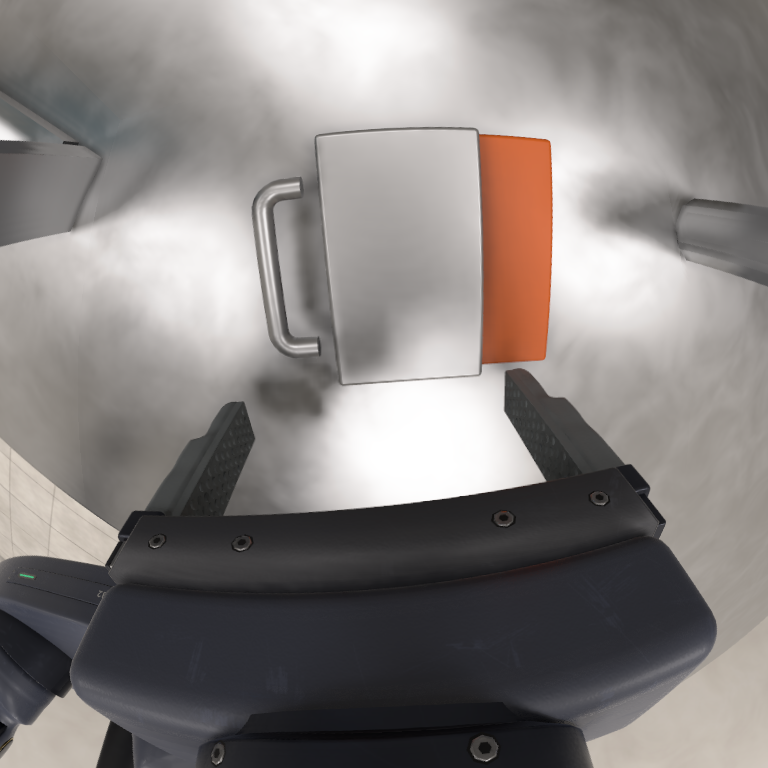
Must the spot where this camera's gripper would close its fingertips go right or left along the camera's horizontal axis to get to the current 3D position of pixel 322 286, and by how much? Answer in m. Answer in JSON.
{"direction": "left", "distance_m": 0.022}

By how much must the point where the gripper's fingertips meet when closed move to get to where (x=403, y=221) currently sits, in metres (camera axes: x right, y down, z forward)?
(0.011, -0.068, -0.031)

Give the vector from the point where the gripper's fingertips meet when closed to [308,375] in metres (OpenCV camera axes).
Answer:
(-0.031, -0.013, 0.012)

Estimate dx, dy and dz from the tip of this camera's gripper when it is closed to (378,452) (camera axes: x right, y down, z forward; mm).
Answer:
(1, 25, 32)

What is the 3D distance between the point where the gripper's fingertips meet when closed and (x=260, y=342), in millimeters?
59

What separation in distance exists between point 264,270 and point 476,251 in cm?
7.8

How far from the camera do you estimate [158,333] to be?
0.537 feet

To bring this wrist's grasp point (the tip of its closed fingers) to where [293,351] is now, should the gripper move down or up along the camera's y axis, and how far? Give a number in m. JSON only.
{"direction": "up", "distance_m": 0.022}

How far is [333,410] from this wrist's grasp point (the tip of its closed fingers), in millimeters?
29

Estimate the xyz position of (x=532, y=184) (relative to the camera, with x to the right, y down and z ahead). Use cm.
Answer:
(6.1, -8.1, 13.7)

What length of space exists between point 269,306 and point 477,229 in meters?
0.082

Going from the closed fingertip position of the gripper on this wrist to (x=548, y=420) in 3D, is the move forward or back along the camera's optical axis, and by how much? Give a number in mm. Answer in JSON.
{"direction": "back", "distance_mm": 44}

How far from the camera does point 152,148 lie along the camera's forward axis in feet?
0.417

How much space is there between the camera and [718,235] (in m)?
0.120

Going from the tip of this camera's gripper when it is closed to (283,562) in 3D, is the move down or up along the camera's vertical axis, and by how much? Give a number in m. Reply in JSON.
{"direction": "down", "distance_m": 0.023}

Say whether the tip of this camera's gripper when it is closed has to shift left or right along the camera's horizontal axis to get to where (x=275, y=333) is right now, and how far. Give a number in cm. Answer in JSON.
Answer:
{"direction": "left", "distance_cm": 3.7}

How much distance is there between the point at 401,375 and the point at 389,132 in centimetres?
9.4

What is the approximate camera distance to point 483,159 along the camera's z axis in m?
0.133

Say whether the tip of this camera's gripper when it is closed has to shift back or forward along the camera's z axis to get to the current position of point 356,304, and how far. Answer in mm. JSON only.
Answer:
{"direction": "back", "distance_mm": 19}

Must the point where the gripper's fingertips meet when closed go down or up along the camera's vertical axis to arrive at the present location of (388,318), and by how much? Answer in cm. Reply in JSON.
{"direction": "up", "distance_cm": 3.4}
